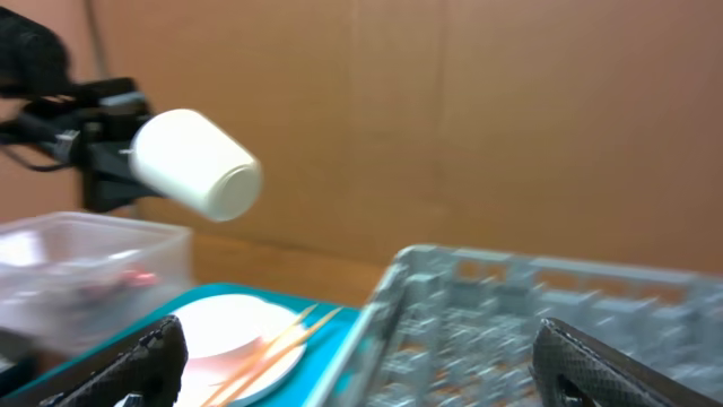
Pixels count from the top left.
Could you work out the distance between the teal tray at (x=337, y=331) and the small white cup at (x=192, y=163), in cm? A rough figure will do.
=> Approx. 29 centimetres
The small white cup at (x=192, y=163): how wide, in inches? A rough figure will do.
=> Approx. 3 inches
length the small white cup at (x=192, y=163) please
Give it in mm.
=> Approx. 111 millimetres
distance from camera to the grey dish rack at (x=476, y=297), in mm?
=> Approx. 484 millimetres
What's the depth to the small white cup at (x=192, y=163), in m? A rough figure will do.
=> Approx. 0.29 metres
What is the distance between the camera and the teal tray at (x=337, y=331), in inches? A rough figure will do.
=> Approx. 19 inches
